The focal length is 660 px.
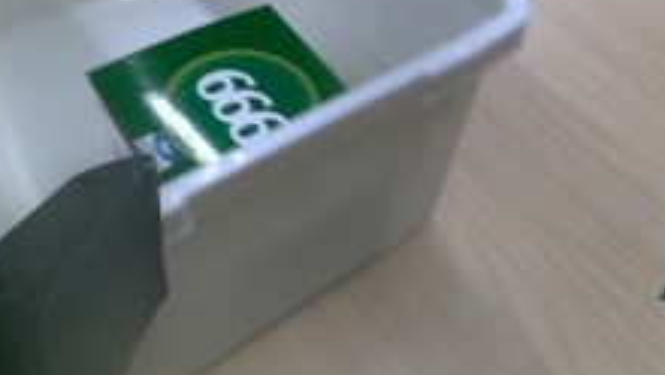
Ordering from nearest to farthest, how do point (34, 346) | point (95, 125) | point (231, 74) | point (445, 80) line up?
point (34, 346) → point (445, 80) → point (231, 74) → point (95, 125)

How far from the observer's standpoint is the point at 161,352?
21.8 centimetres

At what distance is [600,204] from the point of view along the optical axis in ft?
0.977

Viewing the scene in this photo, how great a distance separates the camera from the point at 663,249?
285mm

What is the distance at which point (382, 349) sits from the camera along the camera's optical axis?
0.850 ft

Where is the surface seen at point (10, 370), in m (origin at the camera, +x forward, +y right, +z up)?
(0.066, -0.031, -0.018)

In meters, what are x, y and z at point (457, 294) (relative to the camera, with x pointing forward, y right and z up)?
(0.272, 0.052, -0.044)

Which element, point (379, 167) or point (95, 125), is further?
point (95, 125)

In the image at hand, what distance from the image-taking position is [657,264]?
281 millimetres

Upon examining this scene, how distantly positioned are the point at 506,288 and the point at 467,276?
17 millimetres

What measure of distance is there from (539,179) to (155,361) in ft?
0.609

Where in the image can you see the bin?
[358,74]

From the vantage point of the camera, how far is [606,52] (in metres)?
0.352

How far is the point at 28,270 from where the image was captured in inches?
2.71

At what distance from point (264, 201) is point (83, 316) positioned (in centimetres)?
10.6

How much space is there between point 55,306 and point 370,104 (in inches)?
4.42

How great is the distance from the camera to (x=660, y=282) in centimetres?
27.6

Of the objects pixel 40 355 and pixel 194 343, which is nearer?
pixel 40 355
